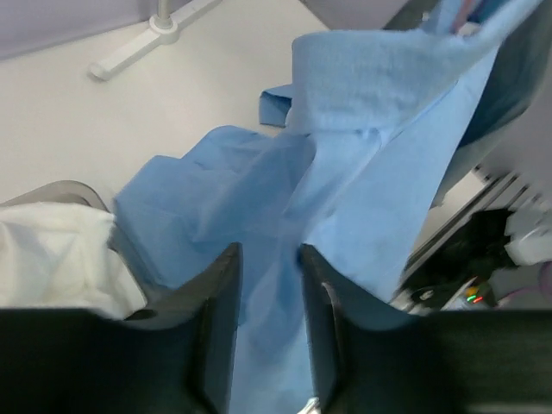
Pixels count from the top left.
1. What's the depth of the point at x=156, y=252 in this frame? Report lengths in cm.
about 48.9 cm
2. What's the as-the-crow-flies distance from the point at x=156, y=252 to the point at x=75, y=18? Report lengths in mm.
about 491 mm
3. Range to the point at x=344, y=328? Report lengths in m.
about 0.075 m
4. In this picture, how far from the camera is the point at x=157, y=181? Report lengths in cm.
about 53.7 cm
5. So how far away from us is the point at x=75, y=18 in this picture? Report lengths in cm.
about 62.8 cm
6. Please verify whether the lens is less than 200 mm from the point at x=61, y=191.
no
